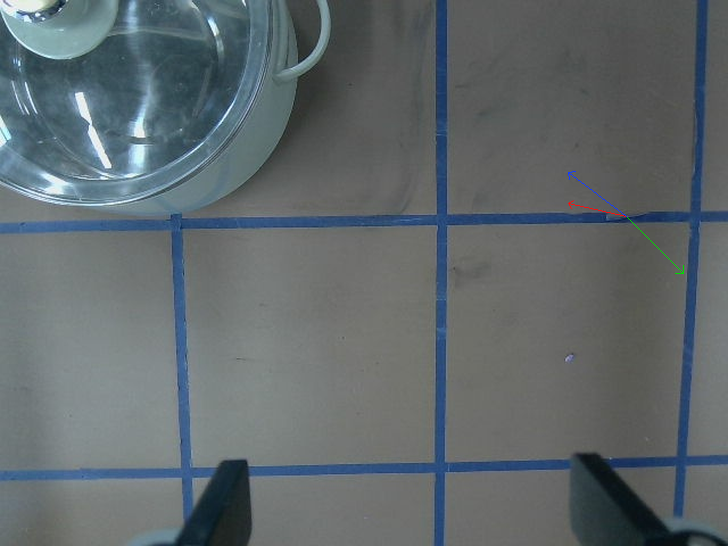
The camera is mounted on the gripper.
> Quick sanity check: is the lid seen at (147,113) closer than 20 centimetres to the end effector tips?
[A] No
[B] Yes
A
